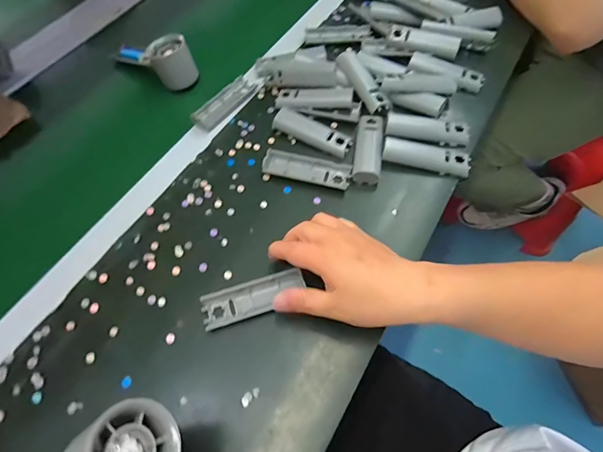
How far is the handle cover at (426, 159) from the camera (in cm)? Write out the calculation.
Opposite edges: (383, 149), (470, 166)
True span: about 10.8 cm
Span in pixels = sqrt((470 - 383)^2 + (166 - 149)^2) = 89 px
Focal length: about 380 px
Depth = focal length * true span / span in pixels = 380 * 10.8 / 89 = 46.1 cm
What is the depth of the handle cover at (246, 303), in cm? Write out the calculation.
Opposite edges: (204, 314), (304, 282)
True span: about 10.6 cm
Span in pixels = sqrt((304 - 204)^2 + (314 - 282)^2) = 105 px
Depth = focal length * true span / span in pixels = 380 * 10.6 / 105 = 38.4 cm
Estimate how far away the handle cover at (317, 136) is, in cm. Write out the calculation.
Opposite edges: (275, 116), (349, 149)
True span: about 10.3 cm
Span in pixels = sqrt((349 - 275)^2 + (149 - 116)^2) = 81 px
Depth = focal length * true span / span in pixels = 380 * 10.3 / 81 = 48.3 cm
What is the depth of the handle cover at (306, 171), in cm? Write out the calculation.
Opposite edges: (262, 160), (350, 178)
True span: about 10.8 cm
Span in pixels = sqrt((350 - 262)^2 + (178 - 160)^2) = 90 px
Depth = focal length * true span / span in pixels = 380 * 10.8 / 90 = 45.6 cm
